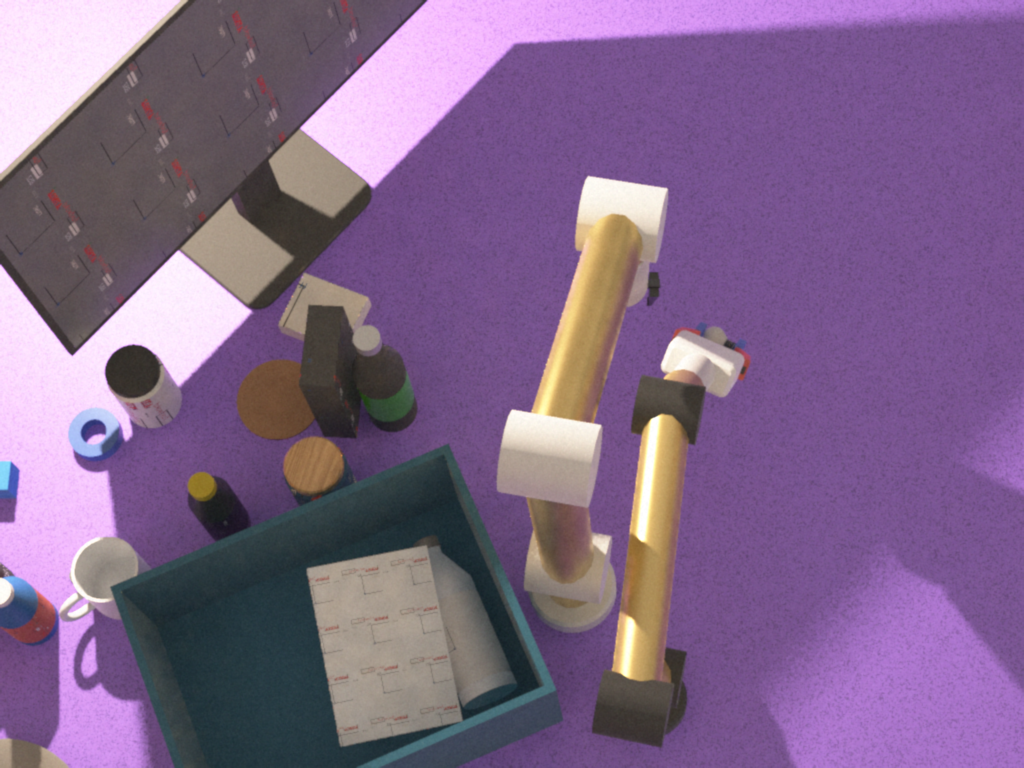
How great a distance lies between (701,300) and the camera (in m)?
2.390

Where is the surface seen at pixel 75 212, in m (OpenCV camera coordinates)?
(-0.464, -0.182, 2.087)

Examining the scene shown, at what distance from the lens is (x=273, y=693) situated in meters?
2.253

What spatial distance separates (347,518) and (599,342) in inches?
18.85

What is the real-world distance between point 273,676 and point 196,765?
0.154 m

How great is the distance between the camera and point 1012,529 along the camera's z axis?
7.427 feet

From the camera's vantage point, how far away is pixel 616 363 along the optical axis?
2.369m

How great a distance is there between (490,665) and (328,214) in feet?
2.051

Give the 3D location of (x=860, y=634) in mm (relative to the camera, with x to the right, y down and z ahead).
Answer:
(396, 285, 2233)

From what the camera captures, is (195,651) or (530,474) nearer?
(530,474)

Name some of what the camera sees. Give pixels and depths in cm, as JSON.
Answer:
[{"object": "monitor", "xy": [192, 157], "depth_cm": 220.9}, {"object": "jar", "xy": [143, 386], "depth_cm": 227.5}]

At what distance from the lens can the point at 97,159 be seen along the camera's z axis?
2.054 meters

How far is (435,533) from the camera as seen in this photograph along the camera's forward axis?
2307 millimetres

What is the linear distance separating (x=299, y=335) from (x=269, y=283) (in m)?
0.085

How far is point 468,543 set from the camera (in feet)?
7.546

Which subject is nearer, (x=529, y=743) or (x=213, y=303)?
(x=529, y=743)

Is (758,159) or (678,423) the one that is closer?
(678,423)

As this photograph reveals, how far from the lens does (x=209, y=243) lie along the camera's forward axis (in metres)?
2.452
